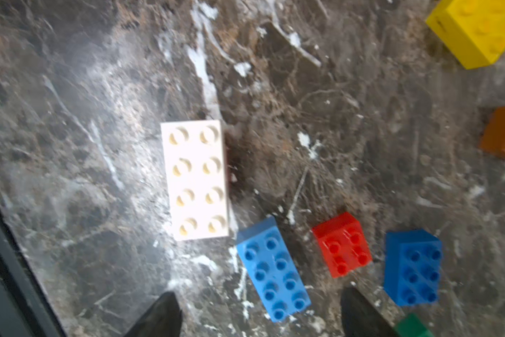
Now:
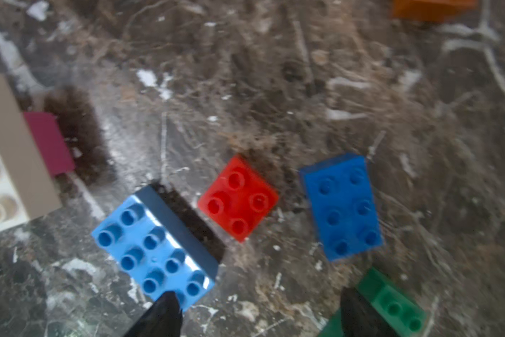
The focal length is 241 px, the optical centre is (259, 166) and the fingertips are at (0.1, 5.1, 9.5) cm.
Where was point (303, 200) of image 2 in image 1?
[382, 254]
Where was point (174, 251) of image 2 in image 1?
[289, 273]
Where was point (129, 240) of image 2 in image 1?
[265, 258]
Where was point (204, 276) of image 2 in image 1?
[306, 295]
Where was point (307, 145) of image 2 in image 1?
[397, 217]
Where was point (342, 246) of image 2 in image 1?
[412, 298]
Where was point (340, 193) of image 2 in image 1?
[422, 262]
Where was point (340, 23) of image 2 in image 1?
[445, 142]
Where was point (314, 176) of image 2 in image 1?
[405, 245]
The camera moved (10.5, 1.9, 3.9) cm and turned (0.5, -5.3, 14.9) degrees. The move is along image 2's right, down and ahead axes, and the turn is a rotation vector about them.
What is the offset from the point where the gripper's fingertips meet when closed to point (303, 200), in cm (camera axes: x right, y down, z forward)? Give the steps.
Same point in image 1: (382, 254)
Lens distortion: small
With the camera's turn undone = (382, 254) rotated by (-0.5, 5.3, -14.9) degrees = (432, 222)
Parallax in x = 432 - 303 = 129 px
Pixels from centre = 432 - 259 = 173 px
Depth = (focal length * move right - pixels from centre * move ahead) / parallax = (241 * 10.5 - 173 * 3.9) / 129 = (2530.5 - 674.7) / 129 = 1855.8 / 129 = 14.4 cm
Right of the camera = (x - centre x) * depth / focal length = (303 - 259) * 14.4 / 241 = 2.6 cm
Down from the camera = (y - centre y) * depth / focal length = (200 - 166) * 14.4 / 241 = 2.0 cm
Offset = (right, down, depth) - fingertips = (2.6, 2.0, 14.4) - (0.1, 5.1, 9.5) = (2.5, -3.1, 4.9) cm
Between the fingers? no
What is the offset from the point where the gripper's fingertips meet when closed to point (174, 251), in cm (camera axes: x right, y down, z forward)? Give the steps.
Same point in image 1: (289, 273)
Lens distortion: small
With the camera's turn undone = (289, 273) rotated by (-0.5, 5.3, -14.9) degrees = (340, 263)
Parallax in x = 340 - 174 = 166 px
Pixels from centre = 340 - 259 = 81 px
Depth = (focal length * move right - pixels from centre * move ahead) / parallax = (241 * 10.5 - 81 * 3.9) / 166 = (2530.5 - 315.9) / 166 = 2214.6 / 166 = 13.3 cm
Right of the camera: about -4.7 cm
Down from the camera: about 4.4 cm
Offset = (right, down, depth) - fingertips = (-4.7, 4.4, 13.3) - (0.1, 5.1, 9.5) = (-4.8, -0.7, 3.8) cm
Between the fingers? no
